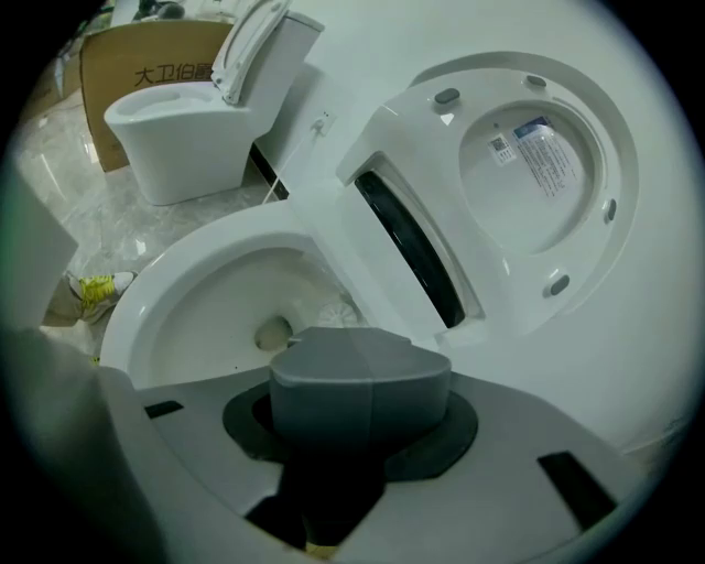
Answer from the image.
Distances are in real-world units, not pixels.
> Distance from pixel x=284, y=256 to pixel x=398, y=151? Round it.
Close to 11 inches.
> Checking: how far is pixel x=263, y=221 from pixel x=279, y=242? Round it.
Around 2 inches.
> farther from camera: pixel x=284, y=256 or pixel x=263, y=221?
Pixel x=284, y=256 is farther.
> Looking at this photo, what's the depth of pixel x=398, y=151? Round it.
Roughly 8 inches from the viewpoint.
